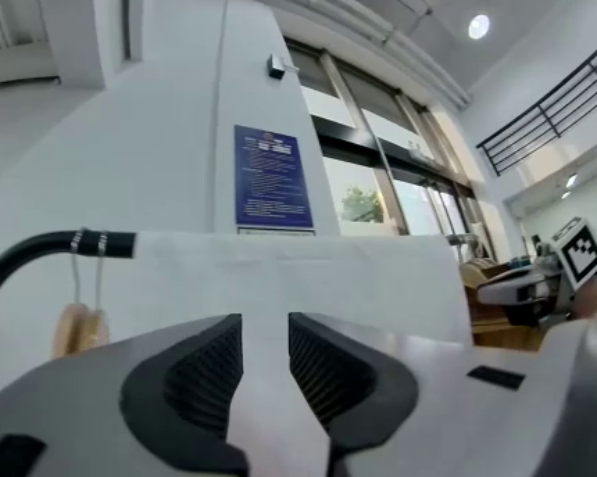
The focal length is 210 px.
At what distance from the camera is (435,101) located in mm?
3491

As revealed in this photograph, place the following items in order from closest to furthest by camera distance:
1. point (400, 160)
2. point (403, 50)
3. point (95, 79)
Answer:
point (95, 79), point (400, 160), point (403, 50)

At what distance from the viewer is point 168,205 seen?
1.849ft

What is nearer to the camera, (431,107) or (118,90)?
(118,90)

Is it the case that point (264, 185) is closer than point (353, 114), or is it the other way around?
point (264, 185)

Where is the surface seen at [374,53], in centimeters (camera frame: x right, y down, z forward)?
(127.8, -276.8, 247.5)

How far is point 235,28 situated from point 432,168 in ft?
8.279

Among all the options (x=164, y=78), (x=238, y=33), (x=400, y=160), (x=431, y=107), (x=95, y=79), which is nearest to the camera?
(x=95, y=79)

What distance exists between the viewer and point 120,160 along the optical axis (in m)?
0.516

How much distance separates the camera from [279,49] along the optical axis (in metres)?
1.207

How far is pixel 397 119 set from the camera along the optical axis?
284.5 centimetres

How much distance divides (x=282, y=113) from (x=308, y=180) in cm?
41.1

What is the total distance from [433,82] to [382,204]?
3755mm

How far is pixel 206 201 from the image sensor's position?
2.058 feet

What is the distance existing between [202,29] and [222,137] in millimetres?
1106

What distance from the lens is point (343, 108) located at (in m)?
2.039

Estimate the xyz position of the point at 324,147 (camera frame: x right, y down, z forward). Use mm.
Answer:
(215, -703, 1551)

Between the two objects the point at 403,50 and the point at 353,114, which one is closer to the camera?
the point at 353,114

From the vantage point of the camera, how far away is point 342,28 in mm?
2139

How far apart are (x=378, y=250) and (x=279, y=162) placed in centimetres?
64.5

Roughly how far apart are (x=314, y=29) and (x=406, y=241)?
10.571ft

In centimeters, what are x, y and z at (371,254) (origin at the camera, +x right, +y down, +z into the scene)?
(9.9, 2.2, 28.6)

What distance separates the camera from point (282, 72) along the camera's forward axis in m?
0.994
